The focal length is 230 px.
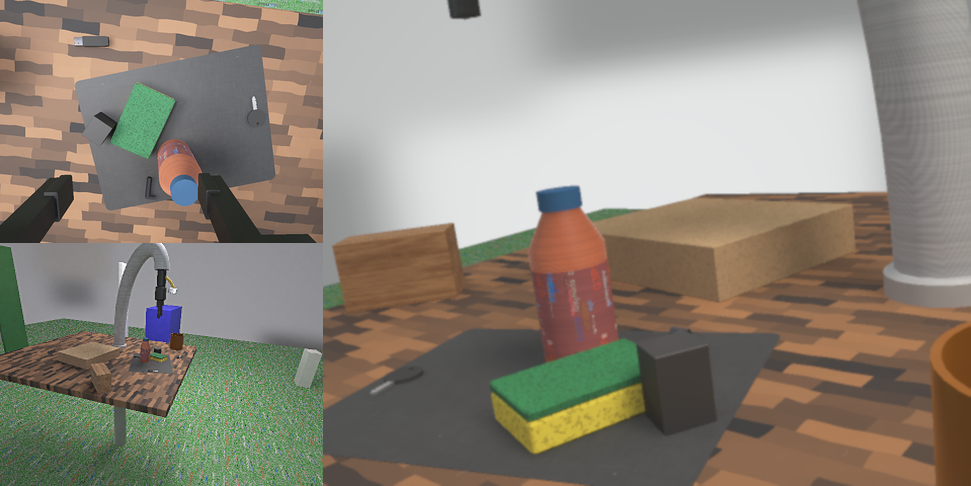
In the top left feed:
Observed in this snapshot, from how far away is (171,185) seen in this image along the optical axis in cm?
24.9

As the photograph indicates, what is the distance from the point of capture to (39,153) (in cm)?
36.2

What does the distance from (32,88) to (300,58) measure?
1.313 feet

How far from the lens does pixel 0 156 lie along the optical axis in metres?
0.36

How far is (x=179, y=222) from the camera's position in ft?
1.28

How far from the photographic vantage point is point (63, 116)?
0.35 m

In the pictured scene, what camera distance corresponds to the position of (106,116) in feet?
1.13

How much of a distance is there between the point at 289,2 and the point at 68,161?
1191 millimetres

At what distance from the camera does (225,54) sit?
34.7 cm

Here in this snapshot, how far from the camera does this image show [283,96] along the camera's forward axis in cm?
36.1

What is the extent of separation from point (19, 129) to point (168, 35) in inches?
10.48

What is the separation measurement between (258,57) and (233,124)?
0.10m

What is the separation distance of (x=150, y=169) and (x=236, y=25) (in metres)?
0.25

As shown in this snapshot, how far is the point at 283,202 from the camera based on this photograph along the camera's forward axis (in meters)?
0.39

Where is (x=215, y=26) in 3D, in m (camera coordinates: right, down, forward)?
(0.078, -0.137, 0.340)

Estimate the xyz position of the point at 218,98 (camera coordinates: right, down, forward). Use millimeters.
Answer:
(86, -35, 357)

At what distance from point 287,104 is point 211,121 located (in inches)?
4.67

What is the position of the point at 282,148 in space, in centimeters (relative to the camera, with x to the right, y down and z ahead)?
(19.2, 4.3, 37.5)
